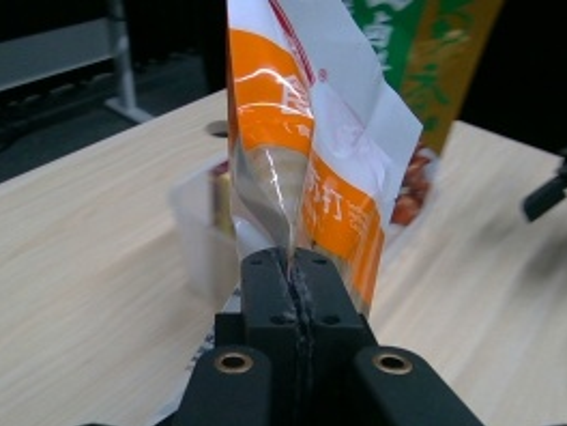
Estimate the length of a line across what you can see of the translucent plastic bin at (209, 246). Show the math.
Actual span ≈ 10.7 cm
Opposite edges: (196, 171), (213, 305)
Apparent span = √((213 − 196)² + (305 − 171)²) = 135 px
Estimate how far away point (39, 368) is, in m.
0.335
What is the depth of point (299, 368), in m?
0.082
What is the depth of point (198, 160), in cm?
54.9
